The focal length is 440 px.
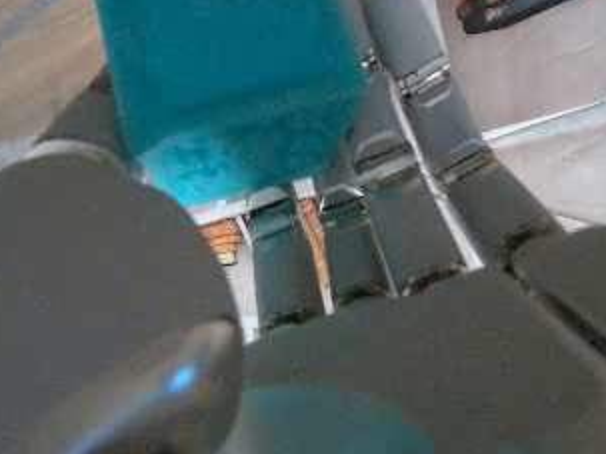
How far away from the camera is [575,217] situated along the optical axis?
0.421 m

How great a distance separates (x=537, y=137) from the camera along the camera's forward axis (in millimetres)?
423

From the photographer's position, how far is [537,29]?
0.407 metres

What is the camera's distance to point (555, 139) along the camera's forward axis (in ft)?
1.365

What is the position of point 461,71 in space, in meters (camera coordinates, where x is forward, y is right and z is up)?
(0.445, 0.154, 0.143)

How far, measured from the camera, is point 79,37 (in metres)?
0.453

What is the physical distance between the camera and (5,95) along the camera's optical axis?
57.7cm

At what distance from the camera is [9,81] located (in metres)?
0.527

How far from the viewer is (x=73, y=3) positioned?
0.376m

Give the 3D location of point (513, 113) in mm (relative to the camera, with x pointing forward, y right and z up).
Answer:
(429, 194, 99)

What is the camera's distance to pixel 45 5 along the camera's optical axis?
14.46 inches
